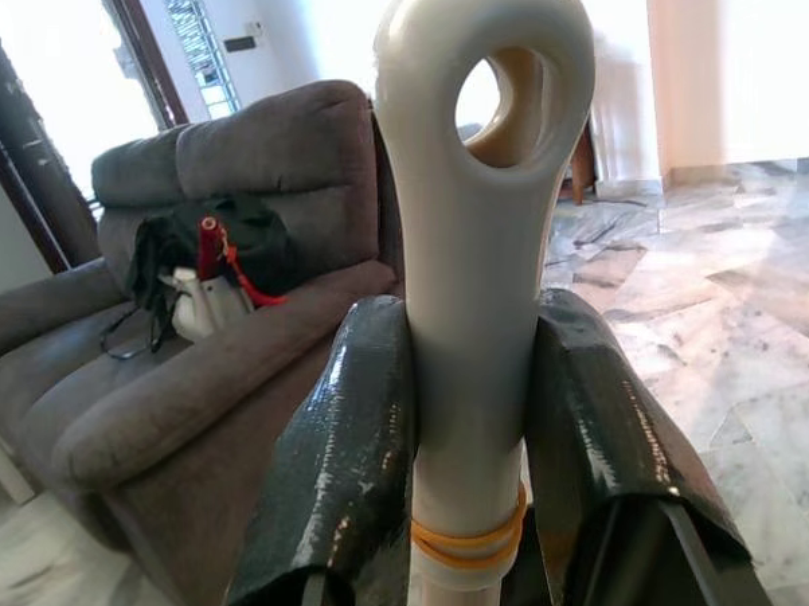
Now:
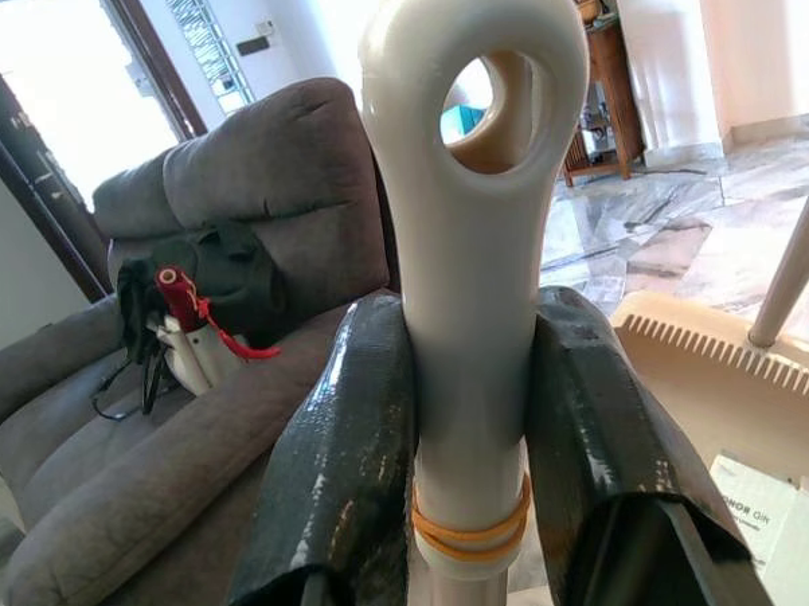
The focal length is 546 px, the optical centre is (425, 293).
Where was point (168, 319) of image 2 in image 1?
[180, 270]
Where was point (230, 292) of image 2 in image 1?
[247, 248]
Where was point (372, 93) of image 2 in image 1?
moved
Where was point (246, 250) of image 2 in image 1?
[262, 216]
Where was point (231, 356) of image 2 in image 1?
[239, 305]
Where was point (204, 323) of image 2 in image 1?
[221, 272]
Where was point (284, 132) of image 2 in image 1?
[306, 120]
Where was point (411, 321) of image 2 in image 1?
on the gripper
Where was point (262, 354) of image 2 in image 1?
[272, 300]
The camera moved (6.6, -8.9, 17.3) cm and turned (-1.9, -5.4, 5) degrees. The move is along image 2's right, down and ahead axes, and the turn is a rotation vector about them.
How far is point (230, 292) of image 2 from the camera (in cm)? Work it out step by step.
In image 1: (247, 248)
Lens distortion: small
With the camera's turn undone = (247, 248) rotated by (1.9, 5.4, -5) degrees = (298, 244)
Disparity in x = 298 - 230 = 68 px
Pixels from centre = 298 - 425 = -127 px
Depth = (focal length × move right - pixels from centre × move ahead) / disparity = (546 × 6.6 - (-127) × 17.3) / 68 = (3603.6 - (-2197.1)) / 68 = 5800.7 / 68 = 85.3 cm
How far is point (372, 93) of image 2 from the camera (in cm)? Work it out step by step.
In image 1: it moved, so can't triangulate
Depth ≈ 6.3 cm
